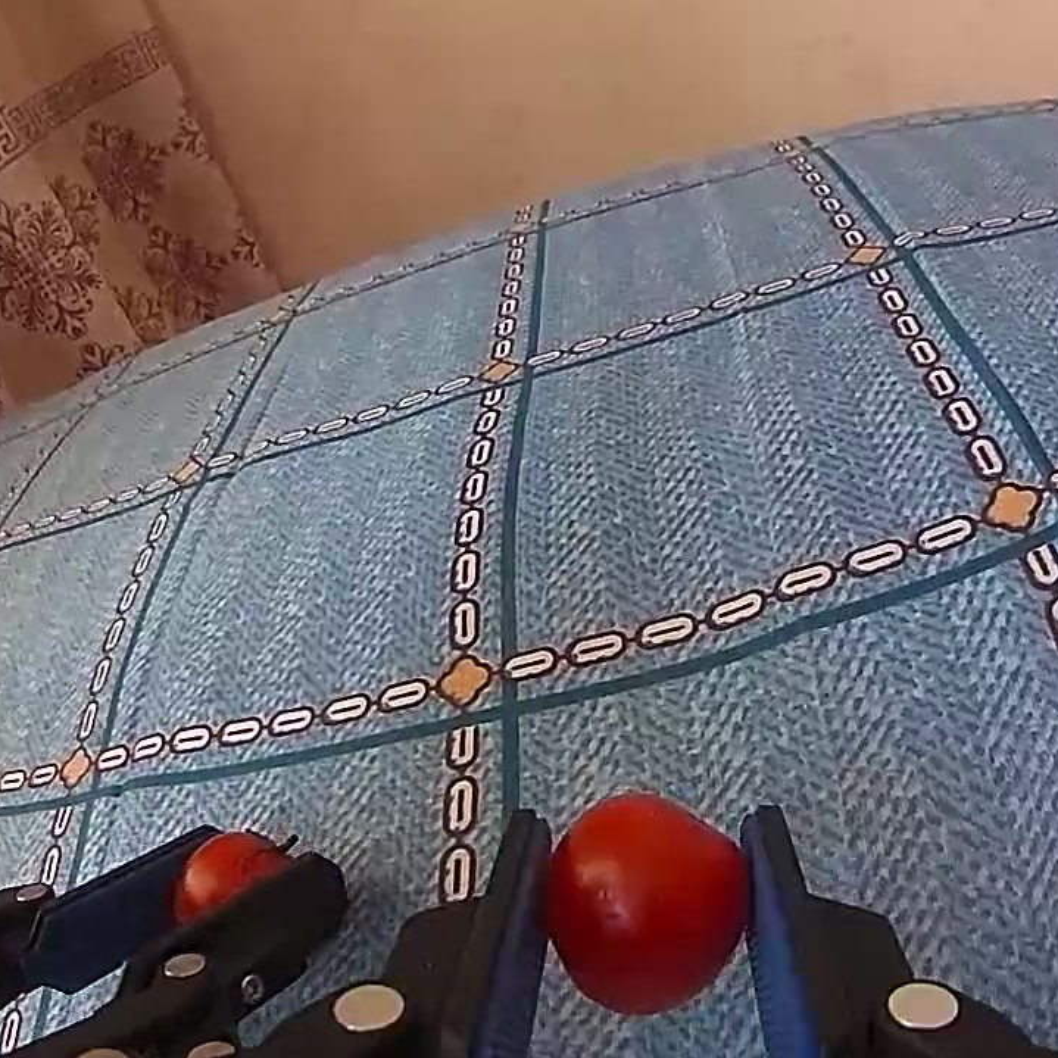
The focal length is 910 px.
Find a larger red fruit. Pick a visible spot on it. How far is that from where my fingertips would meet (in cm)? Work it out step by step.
Where the fingertips would meet: at (652, 855), depth ≈ 12.9 cm
Larger red fruit: at (649, 898), depth ≈ 10.6 cm
Ahead = object depth - fingertip depth = 10.6 - 12.9 = -2.3 cm
Right of the fingertips ≈ 0.0 cm
Down from the fingertips ≈ -0.1 cm
Total distance = sqrt(ahead^2 + right^2 + down^2) = sqrt((-2.3)^2 + 0.0^2 + (-0.1)^2) = 2.3 cm
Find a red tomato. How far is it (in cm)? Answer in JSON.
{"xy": [231, 858], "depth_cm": 15.9}
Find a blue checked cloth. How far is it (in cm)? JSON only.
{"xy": [1041, 501], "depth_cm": 17.9}
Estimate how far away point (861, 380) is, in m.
0.227
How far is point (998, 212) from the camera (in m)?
0.270
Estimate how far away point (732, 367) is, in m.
0.250
